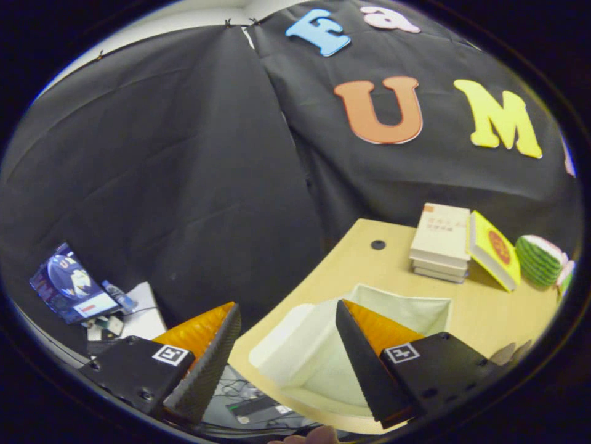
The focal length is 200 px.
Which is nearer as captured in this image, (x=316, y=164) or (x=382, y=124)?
(x=382, y=124)

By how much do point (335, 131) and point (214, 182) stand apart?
58.6cm

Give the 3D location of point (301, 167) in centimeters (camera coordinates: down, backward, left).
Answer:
(-31.7, -99.0, -3.1)

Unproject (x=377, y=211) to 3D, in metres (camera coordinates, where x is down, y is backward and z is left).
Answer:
(-0.060, -0.883, -0.378)

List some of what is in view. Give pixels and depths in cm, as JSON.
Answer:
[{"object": "books", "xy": [440, 240], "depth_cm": 45.6}]

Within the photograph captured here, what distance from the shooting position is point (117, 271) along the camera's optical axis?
0.612m

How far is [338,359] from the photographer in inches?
13.28

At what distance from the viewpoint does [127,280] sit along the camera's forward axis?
2.121 ft

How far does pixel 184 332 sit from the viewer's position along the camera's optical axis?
8.6cm

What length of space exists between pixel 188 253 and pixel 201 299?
0.282 meters

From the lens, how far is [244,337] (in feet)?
1.486

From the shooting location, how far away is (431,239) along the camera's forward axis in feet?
1.550

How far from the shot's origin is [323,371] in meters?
0.315

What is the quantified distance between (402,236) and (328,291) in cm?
39.8

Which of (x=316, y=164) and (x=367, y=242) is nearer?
(x=367, y=242)

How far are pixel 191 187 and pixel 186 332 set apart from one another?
2.531 feet

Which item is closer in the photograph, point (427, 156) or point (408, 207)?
point (427, 156)

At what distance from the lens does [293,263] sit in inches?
43.41
